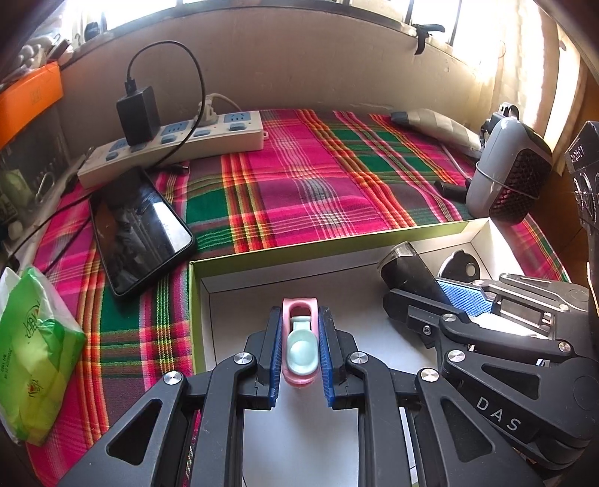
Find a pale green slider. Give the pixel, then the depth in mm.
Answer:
(301, 341), 99 mm

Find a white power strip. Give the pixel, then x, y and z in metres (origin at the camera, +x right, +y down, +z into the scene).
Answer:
[215, 143], at (-0.092, -0.123, 0.221)

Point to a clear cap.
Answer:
(400, 251)

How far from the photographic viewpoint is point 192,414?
61mm

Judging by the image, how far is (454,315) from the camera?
90 mm

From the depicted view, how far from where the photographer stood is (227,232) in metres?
0.167

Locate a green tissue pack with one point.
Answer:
(33, 356)

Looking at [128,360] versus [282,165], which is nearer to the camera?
[128,360]

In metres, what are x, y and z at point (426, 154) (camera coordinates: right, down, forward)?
(0.202, -0.159, 0.299)

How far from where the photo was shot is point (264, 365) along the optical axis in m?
0.075

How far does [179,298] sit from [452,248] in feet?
0.734

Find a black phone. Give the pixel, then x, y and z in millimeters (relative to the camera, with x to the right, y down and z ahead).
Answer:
[138, 232], at (-128, -17, 151)

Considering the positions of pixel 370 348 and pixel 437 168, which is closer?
pixel 370 348

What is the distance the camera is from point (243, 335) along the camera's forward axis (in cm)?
12.4

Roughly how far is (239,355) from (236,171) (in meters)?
0.185

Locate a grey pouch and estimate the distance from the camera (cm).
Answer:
(434, 127), 31.0 cm

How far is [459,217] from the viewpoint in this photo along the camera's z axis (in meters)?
0.210

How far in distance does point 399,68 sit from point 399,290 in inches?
18.30

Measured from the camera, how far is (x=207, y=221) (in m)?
0.173

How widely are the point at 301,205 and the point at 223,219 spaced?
66 millimetres

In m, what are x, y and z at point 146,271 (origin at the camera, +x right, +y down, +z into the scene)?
(-0.105, 0.012, 0.133)

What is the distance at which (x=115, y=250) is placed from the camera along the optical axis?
0.139 meters

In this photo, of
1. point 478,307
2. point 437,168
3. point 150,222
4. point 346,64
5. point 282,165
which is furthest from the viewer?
point 346,64
